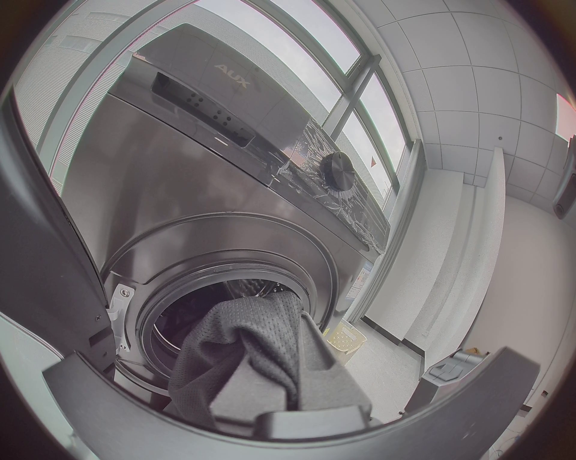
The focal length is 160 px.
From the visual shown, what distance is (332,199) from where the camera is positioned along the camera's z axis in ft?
0.729

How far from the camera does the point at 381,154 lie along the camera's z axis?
1.533 metres

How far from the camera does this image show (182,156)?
0.400ft

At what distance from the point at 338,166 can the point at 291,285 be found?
0.641 feet

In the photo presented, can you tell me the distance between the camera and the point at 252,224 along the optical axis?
0.184 meters

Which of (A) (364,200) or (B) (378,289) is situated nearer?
(A) (364,200)

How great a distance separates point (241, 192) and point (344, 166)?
153 millimetres

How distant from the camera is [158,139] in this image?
0.105 metres

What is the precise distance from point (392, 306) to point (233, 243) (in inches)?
98.25

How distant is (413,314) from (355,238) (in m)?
2.338

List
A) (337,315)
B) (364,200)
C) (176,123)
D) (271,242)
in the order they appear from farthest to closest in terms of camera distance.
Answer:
1. (337,315)
2. (364,200)
3. (271,242)
4. (176,123)

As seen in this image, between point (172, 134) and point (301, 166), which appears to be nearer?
point (172, 134)

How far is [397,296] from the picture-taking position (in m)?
1.830

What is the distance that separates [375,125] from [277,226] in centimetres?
183.8

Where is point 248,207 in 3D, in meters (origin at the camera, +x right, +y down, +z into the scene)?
(-0.044, -0.025, 0.173)

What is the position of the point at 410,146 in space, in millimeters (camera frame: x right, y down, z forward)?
(1972, -1333, 1900)

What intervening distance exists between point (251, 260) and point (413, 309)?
2.495 metres

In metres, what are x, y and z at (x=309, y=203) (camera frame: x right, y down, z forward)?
(0.030, -0.036, 0.210)

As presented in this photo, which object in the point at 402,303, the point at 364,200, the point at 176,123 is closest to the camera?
the point at 176,123

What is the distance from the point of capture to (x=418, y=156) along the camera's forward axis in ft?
5.844

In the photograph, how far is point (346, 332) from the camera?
2.721 feet

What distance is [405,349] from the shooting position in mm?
1443

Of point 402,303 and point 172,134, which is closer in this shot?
point 172,134
